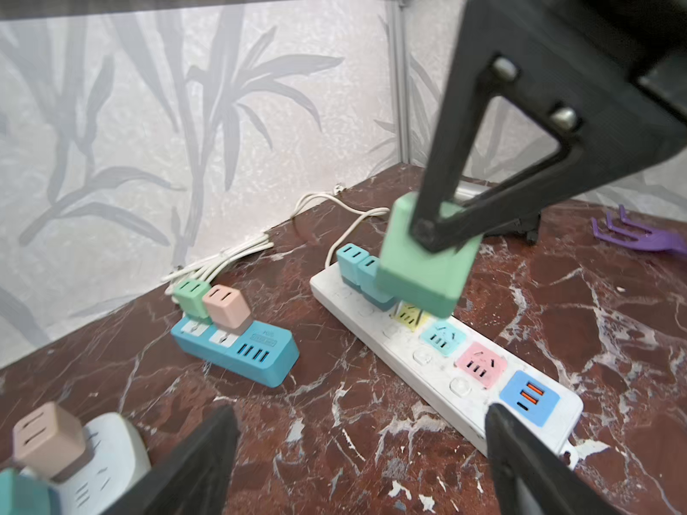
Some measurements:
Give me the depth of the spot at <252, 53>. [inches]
20.6 inches.
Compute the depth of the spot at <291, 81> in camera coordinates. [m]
It's 0.578 meters away.
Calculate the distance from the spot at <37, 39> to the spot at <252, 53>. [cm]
It's about 27.3 centimeters.
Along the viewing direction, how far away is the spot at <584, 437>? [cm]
Its depth is about 22.1 centimeters.
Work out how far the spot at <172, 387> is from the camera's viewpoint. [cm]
I'd say 34.4 centimeters.
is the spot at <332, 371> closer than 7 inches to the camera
no
